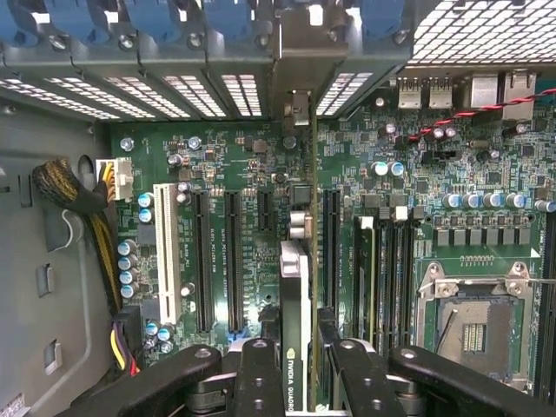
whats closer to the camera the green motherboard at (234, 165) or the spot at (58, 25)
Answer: the spot at (58, 25)
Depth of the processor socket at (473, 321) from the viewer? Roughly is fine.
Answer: 22 cm
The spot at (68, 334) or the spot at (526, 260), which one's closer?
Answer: the spot at (68, 334)
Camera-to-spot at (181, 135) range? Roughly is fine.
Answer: 21 cm
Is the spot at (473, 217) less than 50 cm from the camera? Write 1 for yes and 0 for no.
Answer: 1
